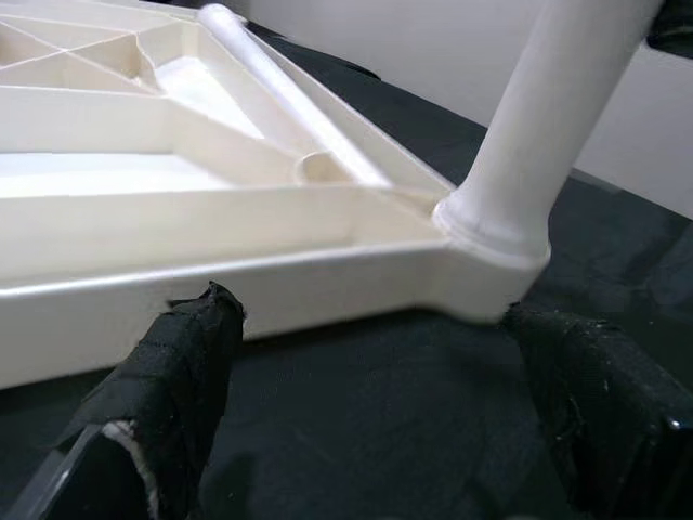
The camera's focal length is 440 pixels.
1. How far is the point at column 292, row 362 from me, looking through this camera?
It's roughly 178 mm from the lens.
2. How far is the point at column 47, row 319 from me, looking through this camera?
It's roughly 122 mm from the lens.
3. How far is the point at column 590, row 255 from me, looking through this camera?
It's roughly 324 mm from the lens.
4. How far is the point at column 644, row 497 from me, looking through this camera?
It's roughly 63 mm from the lens.
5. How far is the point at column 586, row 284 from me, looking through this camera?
It's roughly 287 mm from the lens.
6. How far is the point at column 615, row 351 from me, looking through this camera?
It's roughly 72 mm from the lens.
